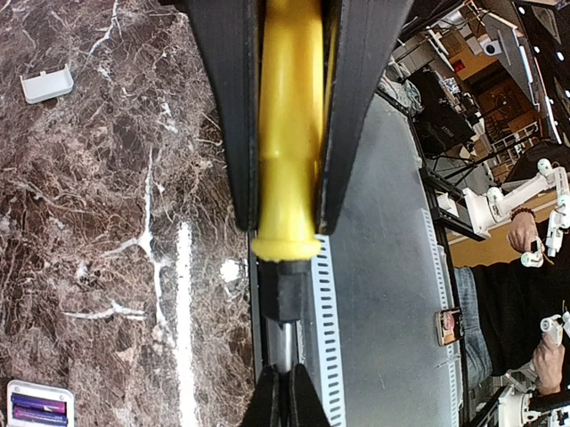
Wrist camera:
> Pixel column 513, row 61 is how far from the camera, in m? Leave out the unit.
0.500
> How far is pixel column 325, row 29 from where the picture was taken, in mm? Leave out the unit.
68
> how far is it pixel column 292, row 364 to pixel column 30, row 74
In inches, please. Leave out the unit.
14.2
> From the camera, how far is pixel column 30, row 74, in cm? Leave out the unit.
22.8
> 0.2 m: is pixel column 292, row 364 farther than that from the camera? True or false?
false
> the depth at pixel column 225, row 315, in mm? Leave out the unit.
285
